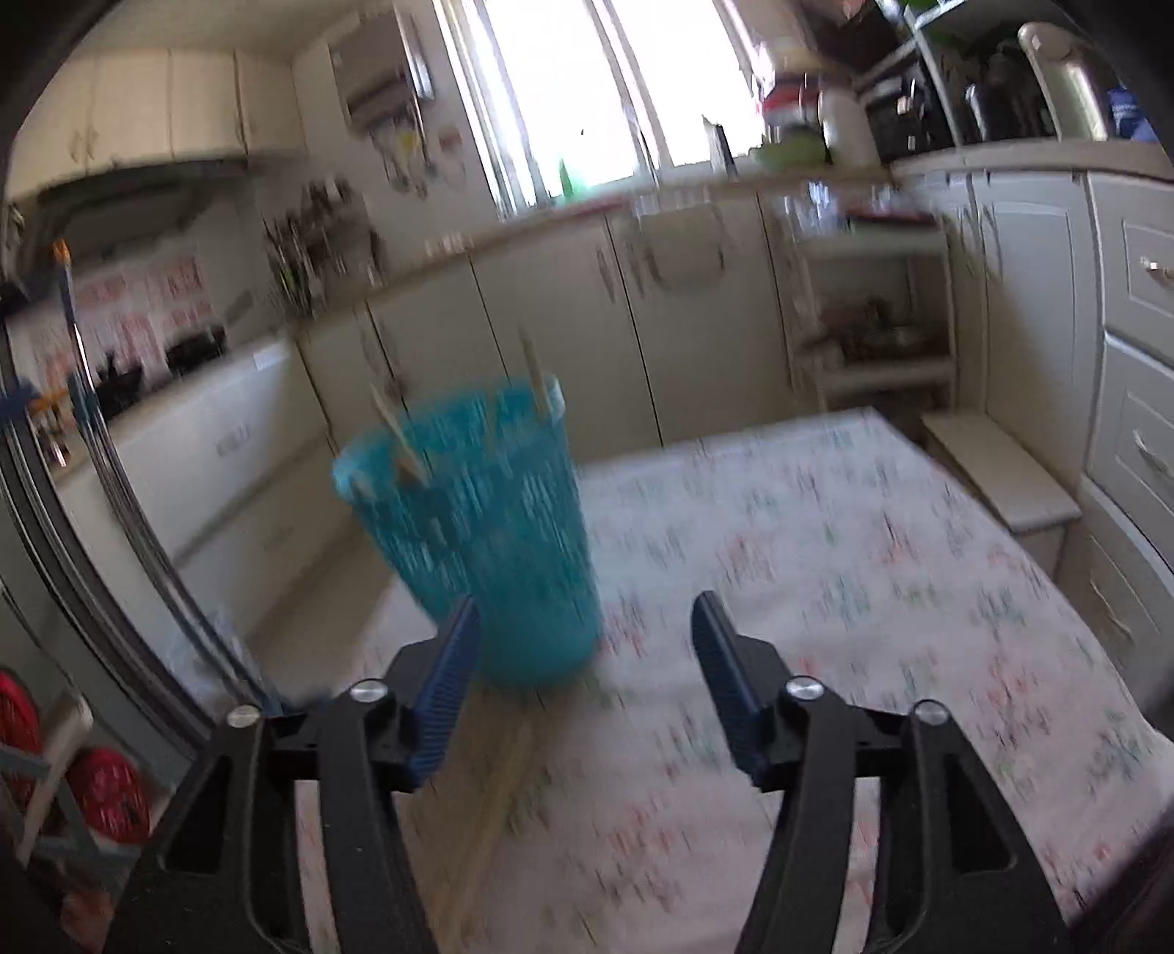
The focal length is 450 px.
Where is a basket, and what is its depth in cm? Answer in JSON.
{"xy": [478, 529], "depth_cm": 19.5}
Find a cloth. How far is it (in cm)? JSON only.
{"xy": [844, 588], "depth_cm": 25.2}
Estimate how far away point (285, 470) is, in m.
1.19
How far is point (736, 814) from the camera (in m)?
0.16
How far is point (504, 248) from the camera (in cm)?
101.0
